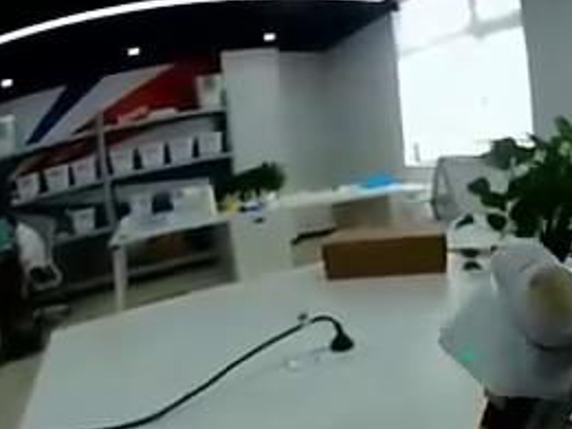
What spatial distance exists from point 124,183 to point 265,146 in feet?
6.10

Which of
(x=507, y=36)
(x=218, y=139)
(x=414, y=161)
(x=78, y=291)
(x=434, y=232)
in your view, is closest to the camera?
(x=434, y=232)

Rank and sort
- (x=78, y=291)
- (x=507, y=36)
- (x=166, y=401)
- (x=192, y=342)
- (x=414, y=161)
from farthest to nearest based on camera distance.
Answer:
1. (x=78, y=291)
2. (x=414, y=161)
3. (x=507, y=36)
4. (x=192, y=342)
5. (x=166, y=401)

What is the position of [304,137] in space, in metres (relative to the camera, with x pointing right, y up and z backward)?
(0.223, 1.048, -6.299)

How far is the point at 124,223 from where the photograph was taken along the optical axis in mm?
3789

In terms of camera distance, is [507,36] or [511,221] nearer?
[511,221]

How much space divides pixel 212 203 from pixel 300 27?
3670 millimetres

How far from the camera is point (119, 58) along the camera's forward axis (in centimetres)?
575.0

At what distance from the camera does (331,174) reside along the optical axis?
6382mm

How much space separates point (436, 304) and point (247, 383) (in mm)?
412

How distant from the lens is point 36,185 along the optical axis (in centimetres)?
540.4

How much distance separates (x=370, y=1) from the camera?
4.99m

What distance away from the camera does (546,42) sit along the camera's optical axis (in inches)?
110.91

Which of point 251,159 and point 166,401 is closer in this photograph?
point 166,401

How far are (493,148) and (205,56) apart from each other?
5591 mm

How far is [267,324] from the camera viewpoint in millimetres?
888

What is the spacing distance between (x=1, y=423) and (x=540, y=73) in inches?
170.01

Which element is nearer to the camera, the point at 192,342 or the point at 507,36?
the point at 192,342

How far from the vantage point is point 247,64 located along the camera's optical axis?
6.08 m

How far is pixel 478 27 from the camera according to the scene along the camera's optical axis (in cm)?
361.0

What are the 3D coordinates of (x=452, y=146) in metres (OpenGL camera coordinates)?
(1.482, 0.674, -4.094)

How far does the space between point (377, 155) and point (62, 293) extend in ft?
13.19

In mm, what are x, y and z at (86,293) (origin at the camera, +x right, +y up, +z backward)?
(-2436, -808, -5246)
